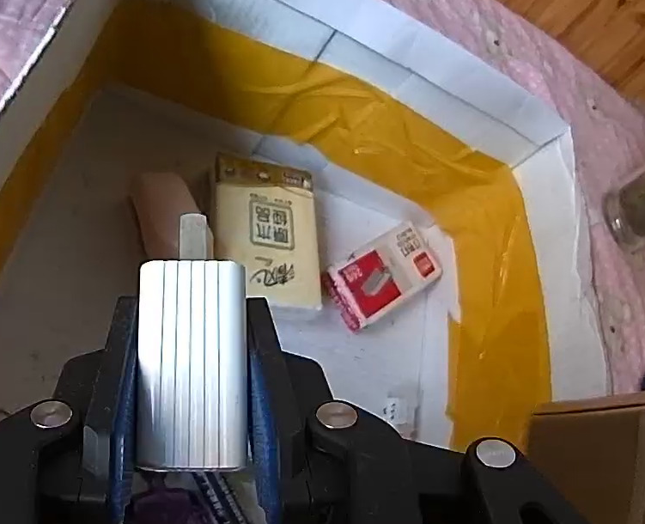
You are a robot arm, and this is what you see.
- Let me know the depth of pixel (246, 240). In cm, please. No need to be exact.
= 24
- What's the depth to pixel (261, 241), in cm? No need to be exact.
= 24
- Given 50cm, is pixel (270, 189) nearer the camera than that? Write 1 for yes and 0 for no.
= 1
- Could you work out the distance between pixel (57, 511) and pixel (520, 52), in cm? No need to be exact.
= 57
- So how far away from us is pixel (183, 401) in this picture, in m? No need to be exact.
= 0.09
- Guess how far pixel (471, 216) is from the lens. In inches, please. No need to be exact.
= 12
